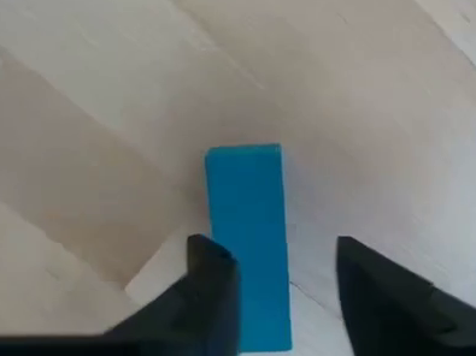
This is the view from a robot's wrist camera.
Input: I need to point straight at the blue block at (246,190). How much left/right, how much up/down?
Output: Left: 1.3 cm and up: 1.9 cm.
